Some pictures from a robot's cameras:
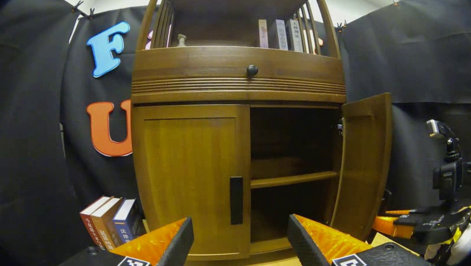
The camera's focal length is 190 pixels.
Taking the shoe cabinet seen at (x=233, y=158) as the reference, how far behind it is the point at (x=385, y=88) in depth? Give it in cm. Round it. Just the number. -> 37
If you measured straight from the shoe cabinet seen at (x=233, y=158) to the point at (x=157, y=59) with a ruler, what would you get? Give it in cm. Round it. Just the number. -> 31
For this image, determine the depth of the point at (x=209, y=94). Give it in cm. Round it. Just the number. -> 39
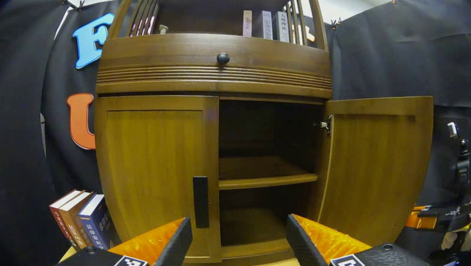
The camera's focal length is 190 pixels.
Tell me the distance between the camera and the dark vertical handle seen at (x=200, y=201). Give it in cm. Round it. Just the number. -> 38
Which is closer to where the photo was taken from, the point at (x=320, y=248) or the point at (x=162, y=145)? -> point at (x=320, y=248)
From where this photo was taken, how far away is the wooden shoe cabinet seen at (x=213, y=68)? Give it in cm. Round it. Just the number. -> 36
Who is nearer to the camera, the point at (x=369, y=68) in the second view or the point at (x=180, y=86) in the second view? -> point at (x=180, y=86) in the second view
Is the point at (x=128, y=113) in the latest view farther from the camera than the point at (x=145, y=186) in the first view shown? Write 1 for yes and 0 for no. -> 0
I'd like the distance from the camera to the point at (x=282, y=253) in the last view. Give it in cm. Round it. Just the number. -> 53
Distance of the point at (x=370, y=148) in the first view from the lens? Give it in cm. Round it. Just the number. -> 34
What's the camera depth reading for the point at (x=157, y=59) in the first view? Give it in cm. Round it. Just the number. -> 37
